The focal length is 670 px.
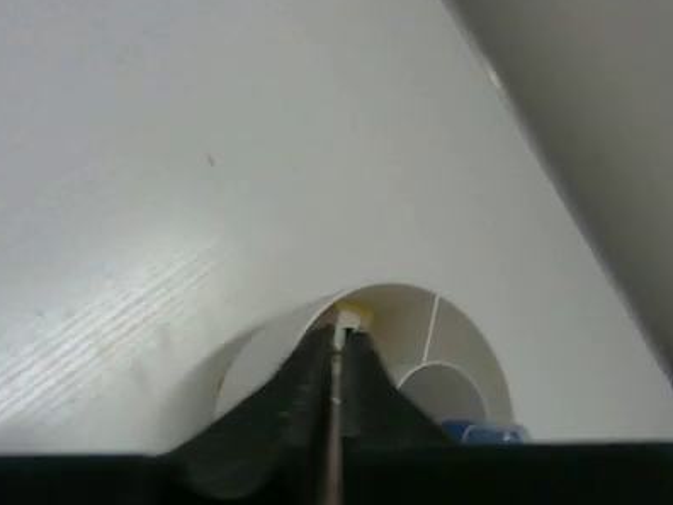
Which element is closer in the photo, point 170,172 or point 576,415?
point 170,172

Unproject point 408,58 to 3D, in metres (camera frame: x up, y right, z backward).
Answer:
(0.151, 0.057, -0.519)

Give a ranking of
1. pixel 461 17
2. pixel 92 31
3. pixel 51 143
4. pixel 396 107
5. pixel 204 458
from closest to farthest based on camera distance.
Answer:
pixel 204 458 < pixel 51 143 < pixel 92 31 < pixel 396 107 < pixel 461 17

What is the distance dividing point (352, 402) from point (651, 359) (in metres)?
0.584

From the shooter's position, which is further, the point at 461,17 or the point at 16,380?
the point at 461,17

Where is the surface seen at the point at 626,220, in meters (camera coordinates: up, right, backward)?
(0.031, 0.280, -0.629)

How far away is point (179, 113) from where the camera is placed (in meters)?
0.403

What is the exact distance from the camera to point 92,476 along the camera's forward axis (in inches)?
1.33

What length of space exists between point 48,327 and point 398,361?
0.179 metres

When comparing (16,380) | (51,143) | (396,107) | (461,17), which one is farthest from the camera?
(461,17)

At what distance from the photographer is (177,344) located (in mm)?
369

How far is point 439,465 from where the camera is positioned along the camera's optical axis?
0.110 ft

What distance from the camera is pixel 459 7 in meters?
0.622

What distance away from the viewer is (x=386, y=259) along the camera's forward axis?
0.462 metres

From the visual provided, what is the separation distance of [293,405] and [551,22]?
560mm

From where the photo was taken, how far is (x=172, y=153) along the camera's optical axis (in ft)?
1.292

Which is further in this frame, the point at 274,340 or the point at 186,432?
the point at 186,432

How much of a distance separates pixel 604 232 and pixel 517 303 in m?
0.189

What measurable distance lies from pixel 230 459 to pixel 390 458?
0.048 meters

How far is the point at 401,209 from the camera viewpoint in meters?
0.479

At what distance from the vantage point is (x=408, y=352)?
1.154 feet

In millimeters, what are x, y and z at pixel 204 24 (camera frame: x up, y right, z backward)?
(144, -83, -427)

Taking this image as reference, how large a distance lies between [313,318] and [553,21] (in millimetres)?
401
